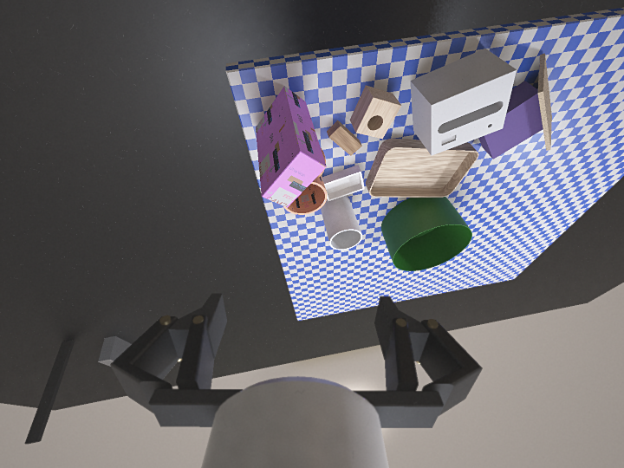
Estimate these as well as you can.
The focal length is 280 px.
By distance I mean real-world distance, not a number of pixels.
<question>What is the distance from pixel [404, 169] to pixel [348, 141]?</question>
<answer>16.8 centimetres.</answer>
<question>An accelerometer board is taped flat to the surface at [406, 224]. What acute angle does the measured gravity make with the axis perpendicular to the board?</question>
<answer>88°.</answer>
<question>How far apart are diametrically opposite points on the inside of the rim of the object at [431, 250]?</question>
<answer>19.3 centimetres.</answer>
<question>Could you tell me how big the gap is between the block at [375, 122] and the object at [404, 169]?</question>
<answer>4.1 centimetres.</answer>
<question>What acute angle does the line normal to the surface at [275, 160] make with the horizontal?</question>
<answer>0°.</answer>
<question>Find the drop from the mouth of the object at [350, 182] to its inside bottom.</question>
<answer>1.8 centimetres.</answer>
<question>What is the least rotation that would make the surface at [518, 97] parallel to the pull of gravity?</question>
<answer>0°.</answer>
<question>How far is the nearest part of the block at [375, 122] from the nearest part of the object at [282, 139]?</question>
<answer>8.6 centimetres.</answer>
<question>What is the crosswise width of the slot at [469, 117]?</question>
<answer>1.9 centimetres.</answer>
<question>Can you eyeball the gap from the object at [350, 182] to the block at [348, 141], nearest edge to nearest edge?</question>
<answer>4.4 centimetres.</answer>
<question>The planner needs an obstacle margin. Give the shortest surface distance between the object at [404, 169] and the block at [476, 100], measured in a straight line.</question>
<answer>1.9 centimetres.</answer>
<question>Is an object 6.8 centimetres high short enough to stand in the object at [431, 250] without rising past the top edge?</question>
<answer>Yes.</answer>
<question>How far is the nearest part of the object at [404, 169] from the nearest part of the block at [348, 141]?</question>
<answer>4.8 centimetres.</answer>
